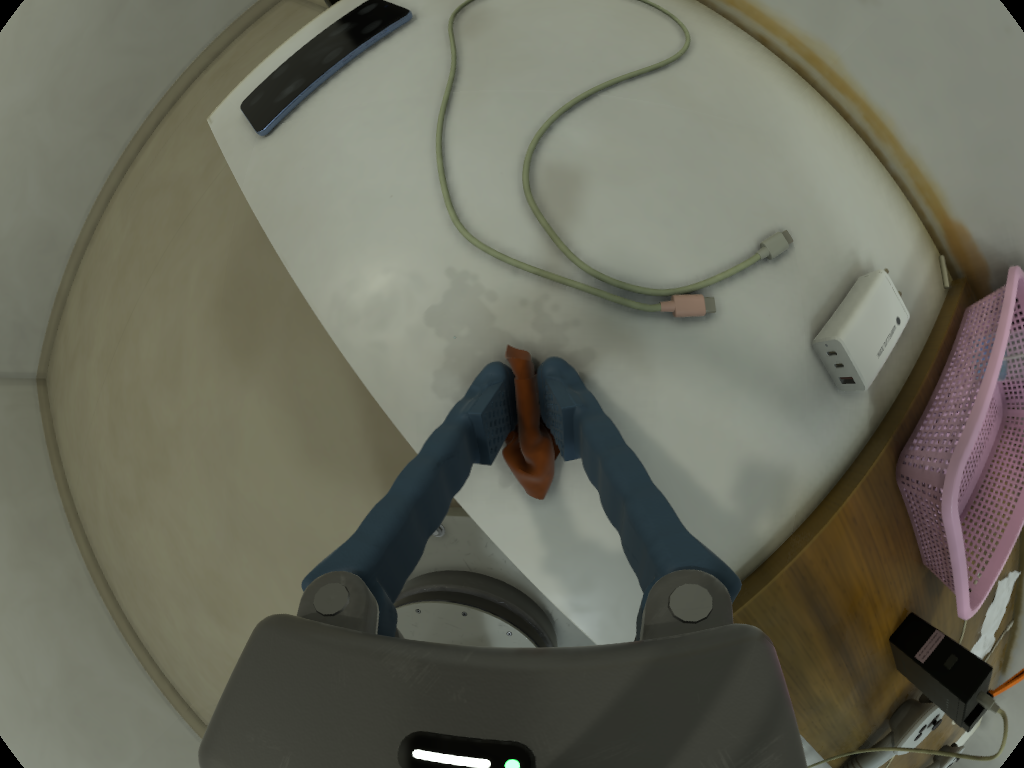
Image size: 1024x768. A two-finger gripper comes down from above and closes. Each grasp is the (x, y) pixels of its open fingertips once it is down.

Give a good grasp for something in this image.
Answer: [[821, 279], [881, 378]]

